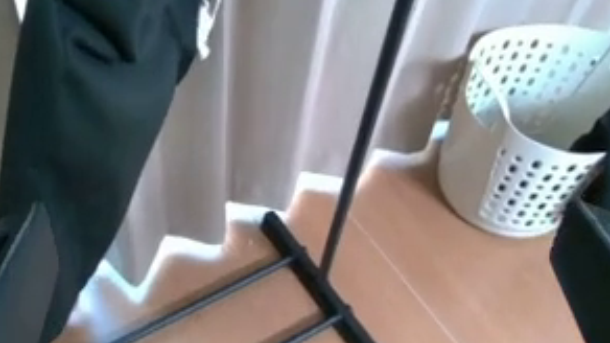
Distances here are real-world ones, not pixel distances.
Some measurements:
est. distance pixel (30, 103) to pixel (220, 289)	1.0 m
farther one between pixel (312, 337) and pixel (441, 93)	pixel (441, 93)
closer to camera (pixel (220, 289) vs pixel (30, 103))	pixel (30, 103)
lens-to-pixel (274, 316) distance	1.4 m
